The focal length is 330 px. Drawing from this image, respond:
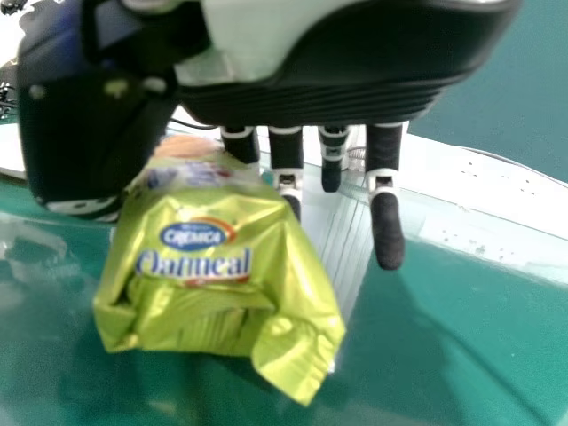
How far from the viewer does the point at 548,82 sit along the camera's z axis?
511mm

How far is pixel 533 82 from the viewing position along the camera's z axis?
52.2cm

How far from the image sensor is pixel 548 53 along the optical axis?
49.4 cm

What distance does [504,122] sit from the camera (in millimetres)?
561

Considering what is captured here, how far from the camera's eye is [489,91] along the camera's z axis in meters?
0.556

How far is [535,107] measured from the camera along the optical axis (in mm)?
534

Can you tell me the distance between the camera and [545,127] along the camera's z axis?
0.537m

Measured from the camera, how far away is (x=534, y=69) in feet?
1.688

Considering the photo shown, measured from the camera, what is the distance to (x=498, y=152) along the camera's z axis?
57.9cm
